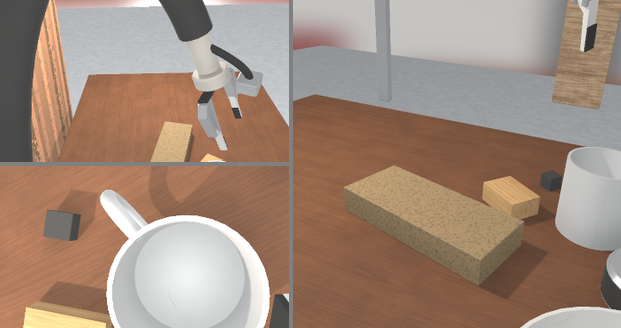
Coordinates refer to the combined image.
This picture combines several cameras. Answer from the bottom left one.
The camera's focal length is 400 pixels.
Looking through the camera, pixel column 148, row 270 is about 304 millimeters away.
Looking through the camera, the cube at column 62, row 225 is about 294 millimeters away.
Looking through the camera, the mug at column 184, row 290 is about 301 millimeters away.
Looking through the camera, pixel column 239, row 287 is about 296 millimeters away.
